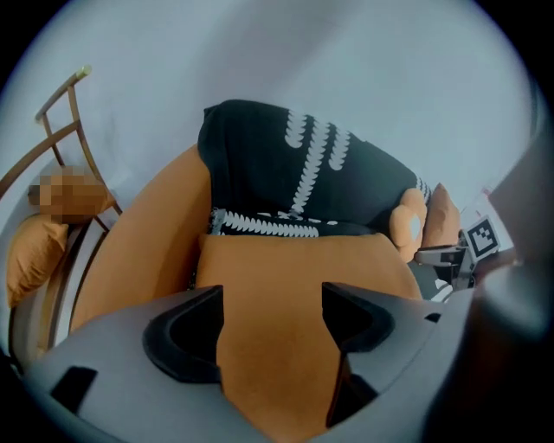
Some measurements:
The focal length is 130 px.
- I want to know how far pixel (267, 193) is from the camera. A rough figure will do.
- Approximately 0.36 m.
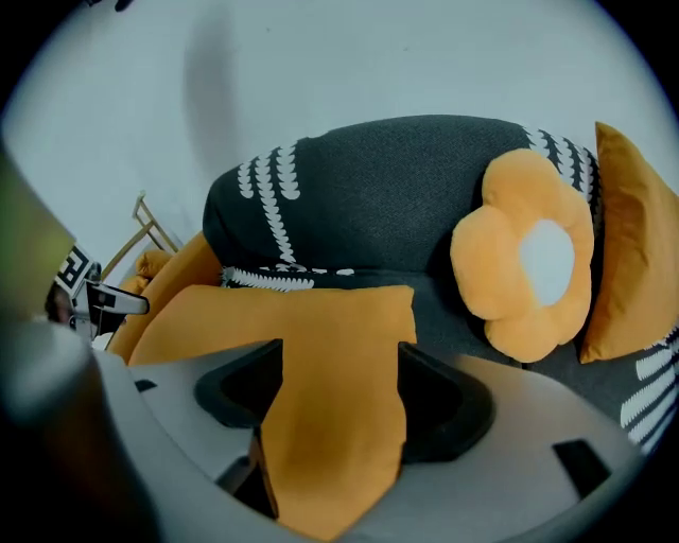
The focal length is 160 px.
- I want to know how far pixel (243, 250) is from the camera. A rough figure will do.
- Approximately 0.44 m.
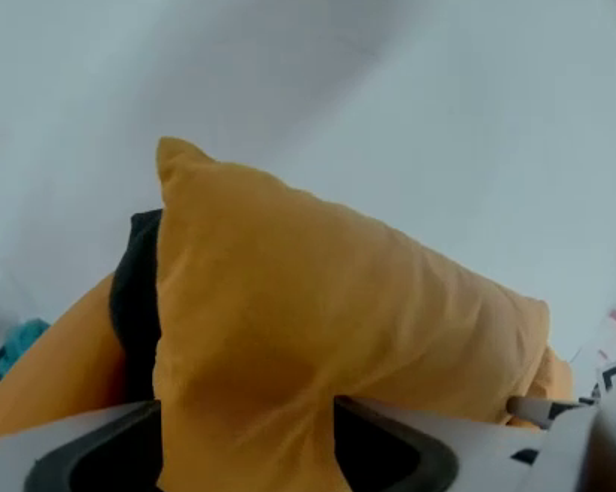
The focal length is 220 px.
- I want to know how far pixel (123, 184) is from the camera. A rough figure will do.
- Approximately 0.23 m.
